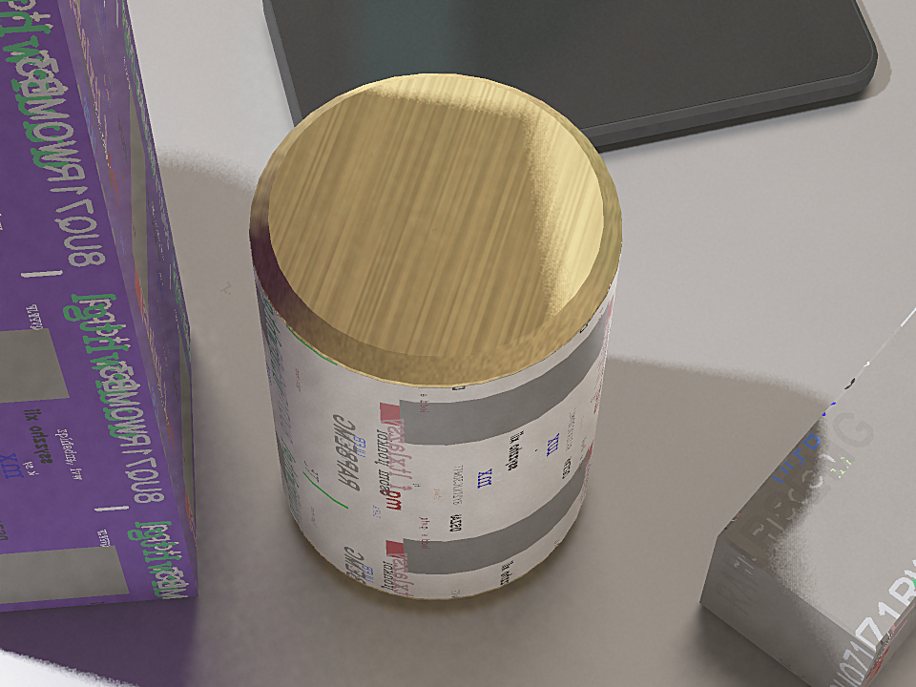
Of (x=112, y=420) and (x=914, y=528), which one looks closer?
(x=112, y=420)

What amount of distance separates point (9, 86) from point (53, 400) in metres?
0.099

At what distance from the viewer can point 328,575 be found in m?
0.497

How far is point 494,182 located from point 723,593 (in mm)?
119

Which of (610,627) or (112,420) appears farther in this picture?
(610,627)

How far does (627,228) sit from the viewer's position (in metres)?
0.547

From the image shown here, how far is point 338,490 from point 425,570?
0.110ft

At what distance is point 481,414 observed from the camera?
41.4 cm

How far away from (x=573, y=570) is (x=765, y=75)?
0.150 m

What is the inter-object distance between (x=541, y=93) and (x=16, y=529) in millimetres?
188

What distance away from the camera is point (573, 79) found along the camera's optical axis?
561 millimetres

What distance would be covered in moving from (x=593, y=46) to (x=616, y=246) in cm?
16.1

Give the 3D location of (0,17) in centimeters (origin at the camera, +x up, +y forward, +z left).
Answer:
(4.8, 31.0, 6.7)

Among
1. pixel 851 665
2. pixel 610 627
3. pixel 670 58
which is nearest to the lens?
pixel 851 665

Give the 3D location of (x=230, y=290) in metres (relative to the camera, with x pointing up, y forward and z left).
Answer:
(0.013, 0.537, 0.058)

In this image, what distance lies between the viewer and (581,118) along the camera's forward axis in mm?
555

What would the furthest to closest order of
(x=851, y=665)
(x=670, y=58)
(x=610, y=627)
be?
(x=670, y=58), (x=610, y=627), (x=851, y=665)

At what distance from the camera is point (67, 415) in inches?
16.29

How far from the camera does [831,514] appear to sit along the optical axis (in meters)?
0.465

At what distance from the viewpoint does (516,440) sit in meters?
0.430

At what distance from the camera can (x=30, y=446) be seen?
423 millimetres

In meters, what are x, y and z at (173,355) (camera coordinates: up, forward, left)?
(-0.003, 0.472, 0.063)
